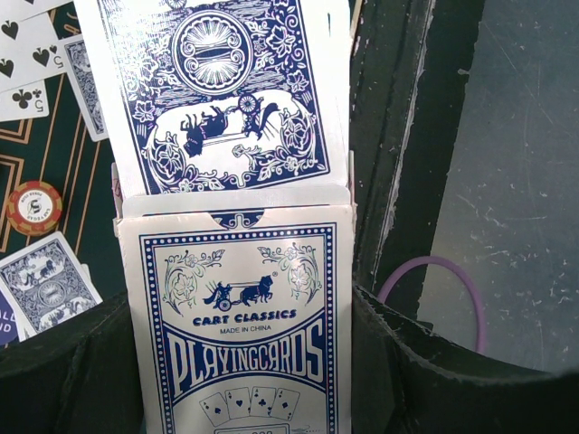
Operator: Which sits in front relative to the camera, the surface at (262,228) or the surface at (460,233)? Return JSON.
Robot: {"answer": "surface at (262,228)"}
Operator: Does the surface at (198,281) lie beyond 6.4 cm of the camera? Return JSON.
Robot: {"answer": true}
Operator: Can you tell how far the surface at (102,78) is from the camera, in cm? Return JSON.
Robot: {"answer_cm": 9.9}
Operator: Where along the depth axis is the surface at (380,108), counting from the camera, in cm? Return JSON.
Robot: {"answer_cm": 35.8}
